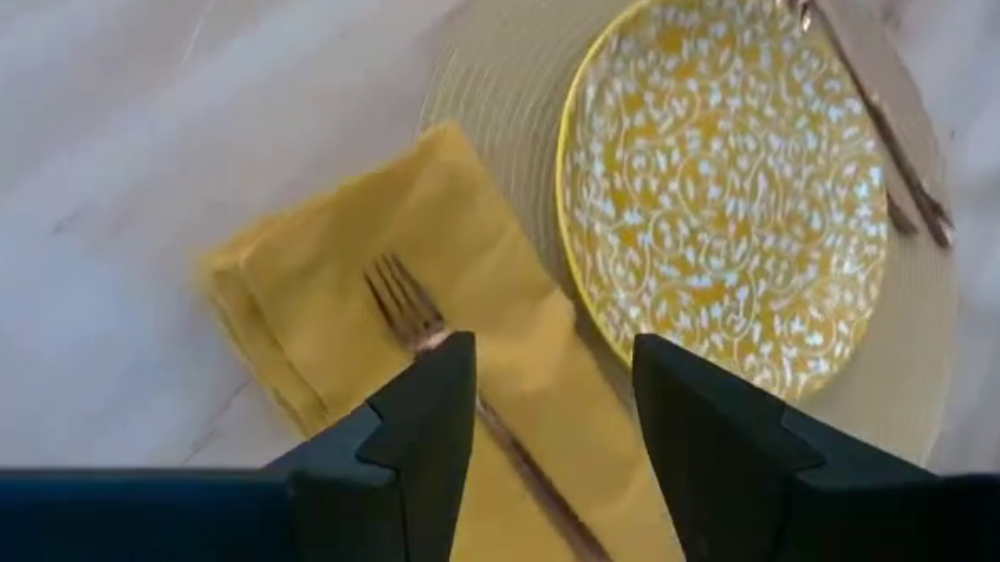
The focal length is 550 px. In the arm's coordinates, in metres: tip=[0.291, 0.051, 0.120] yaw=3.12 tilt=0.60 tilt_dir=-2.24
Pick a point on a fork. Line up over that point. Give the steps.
Fork: at (401, 304)
Going straight down, the gripper lands at: (406, 345)
Error right in the image ~ -0.005 m
Error up in the image ~ 0.017 m
Image right, in the arm's axes = (cos(yaw), sin(yaw)) = (cos(3.12), sin(3.12)) = (-1.000, 0.022)
Image up, in the arm's axes = (-sin(yaw), cos(yaw)) = (-0.022, -1.000)
Move = error right * image right + error up * image up = -0.005 * (-1.000, 0.022) + 0.017 * (-0.022, -1.000) = (0.005, -0.017) m
New position = tip + move = (0.291, 0.051) + (0.005, -0.017) = (0.296, 0.034) m
Length of the move = sqrt(0.005**2 + (-0.017)**2) = 0.018 m
Already lined up (within 0.02 m)? 0.018 < 0.02, so yes
